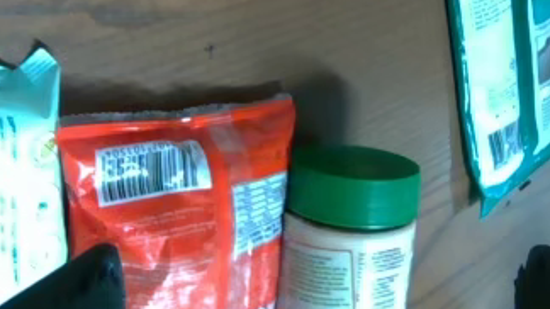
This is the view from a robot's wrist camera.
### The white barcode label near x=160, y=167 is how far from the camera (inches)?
Depth: 8.3 inches.

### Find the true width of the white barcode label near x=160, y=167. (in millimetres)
Probably around 21 millimetres.

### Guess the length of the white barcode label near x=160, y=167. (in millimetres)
Around 42 millimetres, longest side.

